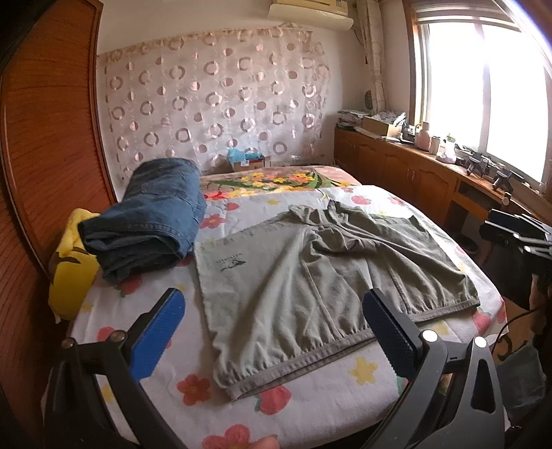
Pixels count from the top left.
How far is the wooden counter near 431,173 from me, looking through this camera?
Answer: 109.7 cm
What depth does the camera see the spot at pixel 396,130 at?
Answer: 149.4 cm
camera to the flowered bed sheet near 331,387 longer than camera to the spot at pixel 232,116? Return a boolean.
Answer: False
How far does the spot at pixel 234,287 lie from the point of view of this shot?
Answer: 26.3 cm
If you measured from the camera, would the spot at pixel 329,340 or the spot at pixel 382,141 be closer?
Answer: The spot at pixel 329,340
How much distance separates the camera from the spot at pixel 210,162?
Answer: 195.6 cm
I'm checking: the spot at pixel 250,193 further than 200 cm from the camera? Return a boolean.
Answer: False
